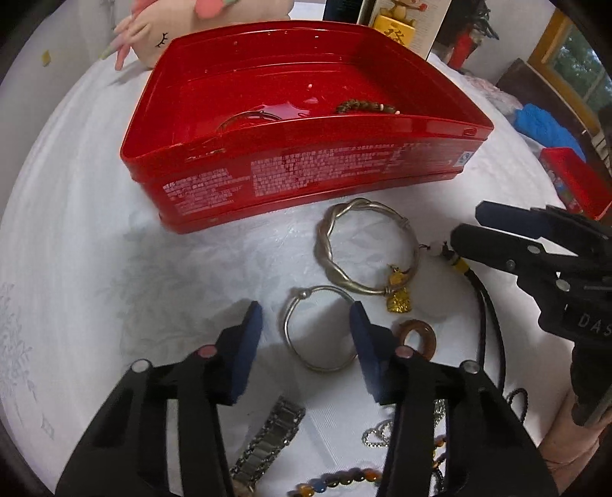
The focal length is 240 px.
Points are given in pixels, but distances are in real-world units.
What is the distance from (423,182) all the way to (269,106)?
156 millimetres

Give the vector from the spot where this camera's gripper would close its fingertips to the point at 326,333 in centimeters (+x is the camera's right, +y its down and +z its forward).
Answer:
(1.1, 1.0, -0.8)

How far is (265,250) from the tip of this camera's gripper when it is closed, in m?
0.044

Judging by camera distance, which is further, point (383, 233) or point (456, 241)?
point (383, 233)

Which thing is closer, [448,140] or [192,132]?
[448,140]

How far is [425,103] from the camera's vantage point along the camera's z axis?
0.601 feet

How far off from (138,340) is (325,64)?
0.361m

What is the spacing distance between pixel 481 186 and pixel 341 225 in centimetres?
16.9

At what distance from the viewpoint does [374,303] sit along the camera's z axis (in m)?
0.132

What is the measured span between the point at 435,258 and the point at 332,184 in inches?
3.46

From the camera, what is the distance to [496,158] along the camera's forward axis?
0.215m

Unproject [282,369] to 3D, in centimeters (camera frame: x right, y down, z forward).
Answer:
(-1.3, 6.2, 11.3)

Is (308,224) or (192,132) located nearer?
(308,224)

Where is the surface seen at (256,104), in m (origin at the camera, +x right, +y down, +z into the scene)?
(-0.048, -0.142, 0.192)

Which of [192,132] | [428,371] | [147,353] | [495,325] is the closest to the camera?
[428,371]

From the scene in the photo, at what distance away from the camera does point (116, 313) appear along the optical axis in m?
0.110

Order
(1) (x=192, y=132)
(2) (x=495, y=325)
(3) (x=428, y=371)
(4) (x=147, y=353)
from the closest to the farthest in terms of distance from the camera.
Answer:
(3) (x=428, y=371)
(4) (x=147, y=353)
(2) (x=495, y=325)
(1) (x=192, y=132)

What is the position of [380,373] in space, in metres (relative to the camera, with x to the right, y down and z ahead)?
(0.025, 0.041, 0.069)

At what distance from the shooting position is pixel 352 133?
0.102 metres

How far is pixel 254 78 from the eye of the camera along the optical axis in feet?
0.703

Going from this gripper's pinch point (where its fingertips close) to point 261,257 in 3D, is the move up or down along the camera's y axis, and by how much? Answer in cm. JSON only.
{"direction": "up", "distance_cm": 3.1}

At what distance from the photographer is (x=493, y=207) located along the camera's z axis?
0.122m

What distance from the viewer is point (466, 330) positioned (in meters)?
0.130

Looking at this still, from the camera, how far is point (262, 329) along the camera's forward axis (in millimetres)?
118

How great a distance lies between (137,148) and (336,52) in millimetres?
289

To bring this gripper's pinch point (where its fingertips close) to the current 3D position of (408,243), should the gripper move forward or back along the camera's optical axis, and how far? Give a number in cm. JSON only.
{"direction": "forward", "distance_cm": 2.0}

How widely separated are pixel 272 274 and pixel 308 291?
0.074 ft
